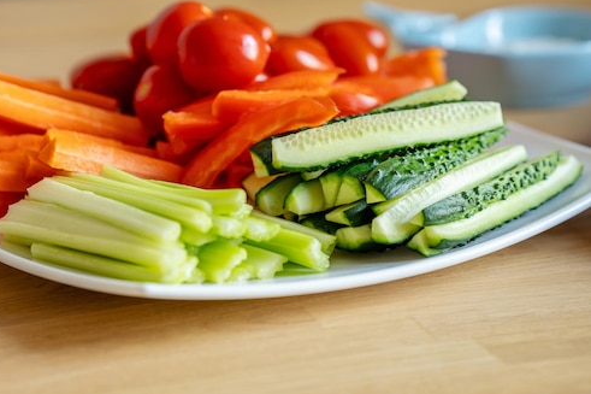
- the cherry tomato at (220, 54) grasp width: 3 cm
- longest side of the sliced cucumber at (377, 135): 9 cm
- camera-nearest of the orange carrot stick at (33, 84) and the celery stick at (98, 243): The celery stick
